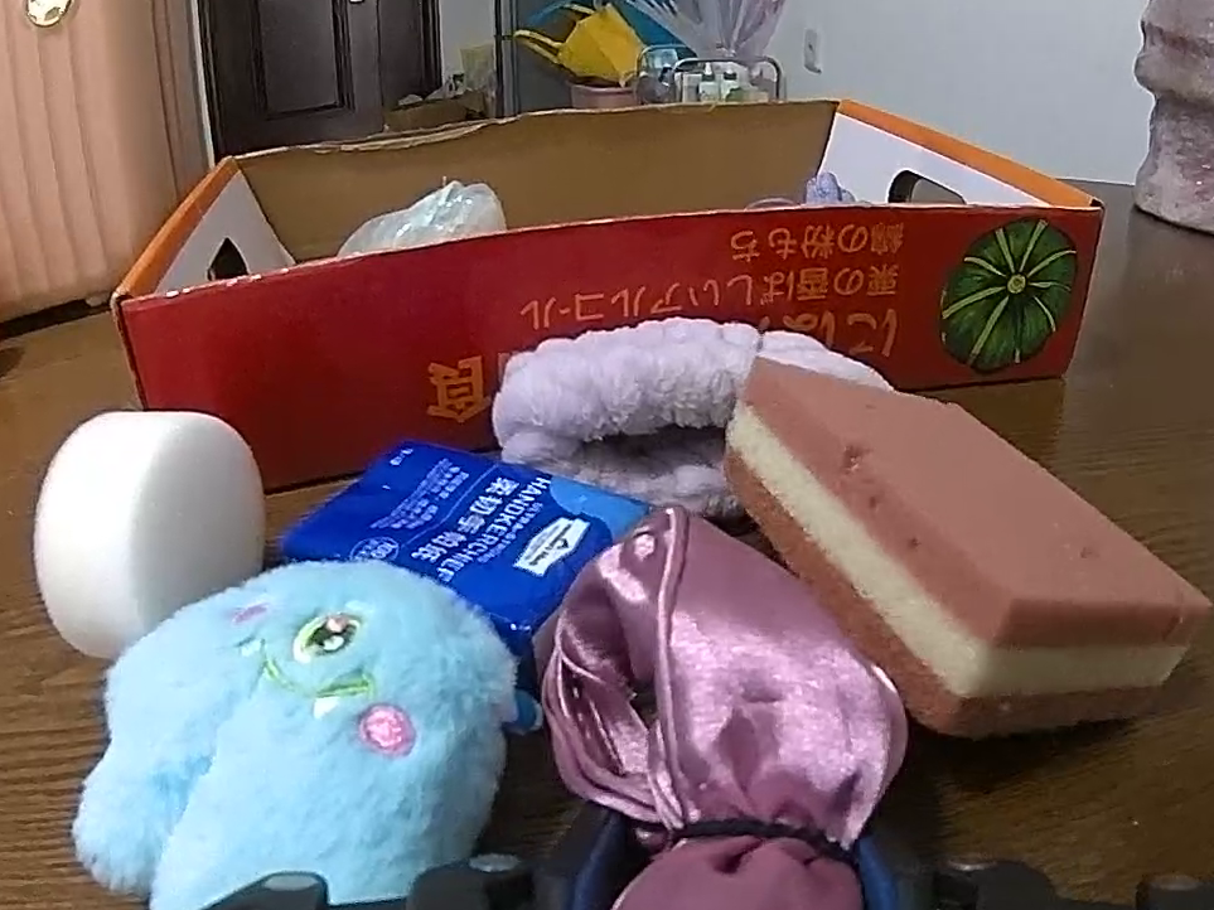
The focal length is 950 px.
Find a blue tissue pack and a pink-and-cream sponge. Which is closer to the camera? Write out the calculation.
Blue tissue pack: pixel (480, 533), depth ≈ 20.8 cm
Pink-and-cream sponge: pixel (944, 543), depth ≈ 16.1 cm
Comparison: 16.1 < 20.8
Closer to the camera: pink-and-cream sponge
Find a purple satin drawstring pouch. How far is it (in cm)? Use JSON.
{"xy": [730, 707], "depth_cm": 13.3}
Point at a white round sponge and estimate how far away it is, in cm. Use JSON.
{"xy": [139, 519], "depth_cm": 16.8}
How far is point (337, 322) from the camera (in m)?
0.240
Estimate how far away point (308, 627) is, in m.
0.159
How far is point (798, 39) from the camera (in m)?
1.760
